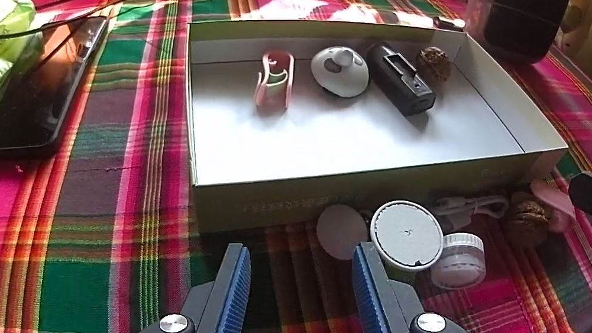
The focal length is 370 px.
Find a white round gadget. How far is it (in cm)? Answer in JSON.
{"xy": [340, 70], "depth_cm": 24.3}
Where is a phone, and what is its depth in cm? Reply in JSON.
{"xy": [34, 90], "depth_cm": 20.5}
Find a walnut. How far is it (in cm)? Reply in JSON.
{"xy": [434, 63], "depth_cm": 26.5}
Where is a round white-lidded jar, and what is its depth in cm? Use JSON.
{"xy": [407, 234], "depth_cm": 14.7}
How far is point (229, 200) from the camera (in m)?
0.152
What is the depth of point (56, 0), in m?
0.328
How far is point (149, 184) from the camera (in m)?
0.182
